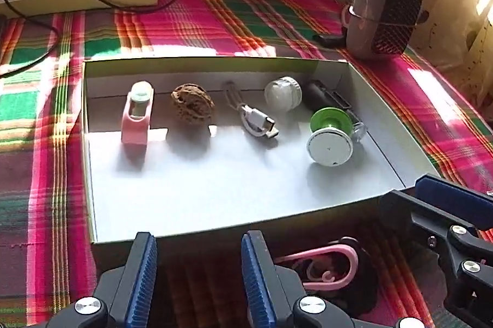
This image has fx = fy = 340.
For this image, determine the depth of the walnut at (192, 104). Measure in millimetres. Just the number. 231
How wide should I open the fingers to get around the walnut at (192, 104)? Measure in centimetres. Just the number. 2.5
